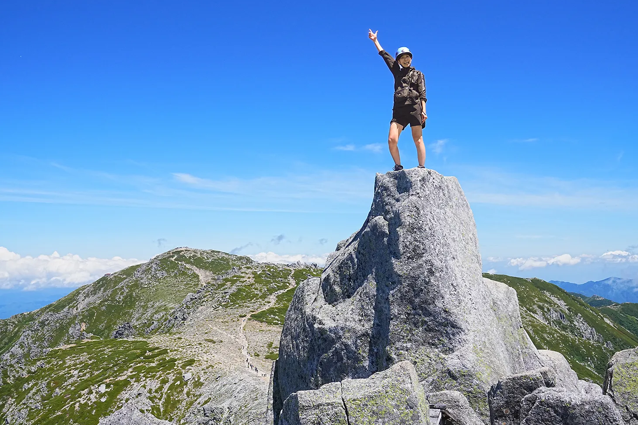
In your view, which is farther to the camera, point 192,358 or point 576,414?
point 192,358

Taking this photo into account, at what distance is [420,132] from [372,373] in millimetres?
11337

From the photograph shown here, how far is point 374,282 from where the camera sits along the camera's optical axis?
18.9m

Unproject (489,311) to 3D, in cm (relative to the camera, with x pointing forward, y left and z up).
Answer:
(1869, -764, -447)

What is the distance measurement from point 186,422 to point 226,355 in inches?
2023

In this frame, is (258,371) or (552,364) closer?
(552,364)

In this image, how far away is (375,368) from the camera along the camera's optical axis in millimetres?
17323

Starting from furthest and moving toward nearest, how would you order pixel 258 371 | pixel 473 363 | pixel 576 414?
pixel 258 371 > pixel 473 363 > pixel 576 414

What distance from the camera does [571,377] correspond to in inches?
735

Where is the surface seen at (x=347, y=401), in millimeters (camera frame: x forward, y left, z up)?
(10663, -729, -4837)

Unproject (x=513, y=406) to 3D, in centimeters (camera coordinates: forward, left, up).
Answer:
(1240, -578, -578)

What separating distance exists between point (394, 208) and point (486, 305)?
5.98 meters

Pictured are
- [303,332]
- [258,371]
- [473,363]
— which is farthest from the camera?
[258,371]

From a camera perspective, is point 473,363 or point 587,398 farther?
point 473,363

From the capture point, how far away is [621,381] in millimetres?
14141

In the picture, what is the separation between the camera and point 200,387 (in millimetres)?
64438

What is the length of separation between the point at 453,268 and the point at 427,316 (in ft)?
8.07

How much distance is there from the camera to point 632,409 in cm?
1352

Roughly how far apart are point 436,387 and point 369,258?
6.38m

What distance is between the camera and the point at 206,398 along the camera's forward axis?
191 ft

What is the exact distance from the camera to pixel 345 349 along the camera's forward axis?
58.9 ft

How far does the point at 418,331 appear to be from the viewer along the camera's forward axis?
16.9 metres

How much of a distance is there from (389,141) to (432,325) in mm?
9165
